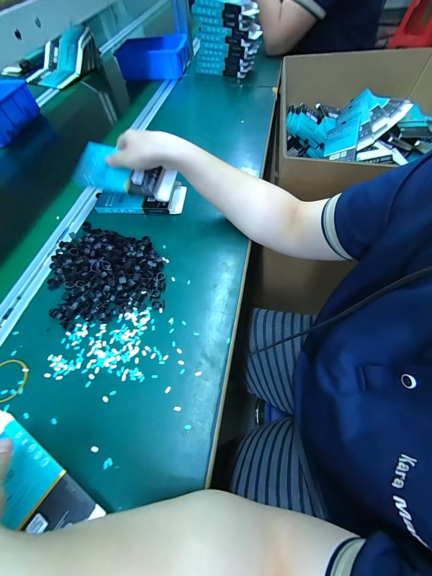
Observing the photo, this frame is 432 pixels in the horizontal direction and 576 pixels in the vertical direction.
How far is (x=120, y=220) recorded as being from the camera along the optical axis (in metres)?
0.404

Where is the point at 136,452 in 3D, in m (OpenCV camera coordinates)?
(-0.084, 0.174, 0.235)

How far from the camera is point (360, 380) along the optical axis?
0.784 ft

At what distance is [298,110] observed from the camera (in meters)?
0.677

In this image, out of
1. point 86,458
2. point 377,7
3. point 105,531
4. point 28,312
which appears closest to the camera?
point 105,531

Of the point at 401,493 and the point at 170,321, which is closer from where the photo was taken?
the point at 401,493

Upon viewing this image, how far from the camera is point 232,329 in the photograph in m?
0.294

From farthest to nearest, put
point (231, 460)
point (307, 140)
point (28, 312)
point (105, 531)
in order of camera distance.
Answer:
point (307, 140) → point (231, 460) → point (28, 312) → point (105, 531)

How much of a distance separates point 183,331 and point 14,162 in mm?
609

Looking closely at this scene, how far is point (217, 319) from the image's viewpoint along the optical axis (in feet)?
0.988

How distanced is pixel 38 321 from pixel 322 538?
39.4cm

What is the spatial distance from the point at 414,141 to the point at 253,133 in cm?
43.9

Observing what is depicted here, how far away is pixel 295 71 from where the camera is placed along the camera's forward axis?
0.686m

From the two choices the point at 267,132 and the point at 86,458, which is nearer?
the point at 86,458

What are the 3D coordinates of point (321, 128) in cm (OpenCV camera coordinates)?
(30.5, -46.1, 64.3)

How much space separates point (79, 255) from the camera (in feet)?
1.139

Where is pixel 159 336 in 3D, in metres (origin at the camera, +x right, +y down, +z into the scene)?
(-0.075, 0.064, 0.293)

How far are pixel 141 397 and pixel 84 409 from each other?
0.214ft

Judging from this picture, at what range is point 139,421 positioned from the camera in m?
0.250

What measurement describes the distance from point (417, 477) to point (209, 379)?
187 millimetres

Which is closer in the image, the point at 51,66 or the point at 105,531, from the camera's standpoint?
the point at 105,531

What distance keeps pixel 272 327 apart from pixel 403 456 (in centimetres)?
32.3

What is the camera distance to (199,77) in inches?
26.76
